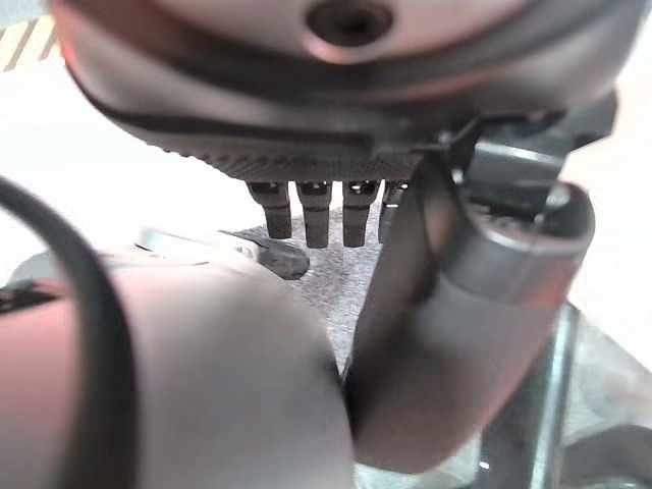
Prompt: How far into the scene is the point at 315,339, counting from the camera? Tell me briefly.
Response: The point at 315,339 sits 91 mm from the camera.

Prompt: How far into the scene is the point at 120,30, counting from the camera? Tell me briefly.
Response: The point at 120,30 sits 44 mm from the camera.

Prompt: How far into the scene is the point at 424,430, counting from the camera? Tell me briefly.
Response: The point at 424,430 sits 79 mm from the camera.

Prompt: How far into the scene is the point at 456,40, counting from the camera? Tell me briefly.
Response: The point at 456,40 sits 45 mm from the camera.

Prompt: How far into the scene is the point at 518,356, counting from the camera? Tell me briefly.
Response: The point at 518,356 sits 64 mm from the camera.

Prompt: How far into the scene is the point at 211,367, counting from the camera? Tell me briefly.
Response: The point at 211,367 sits 62 mm from the camera.

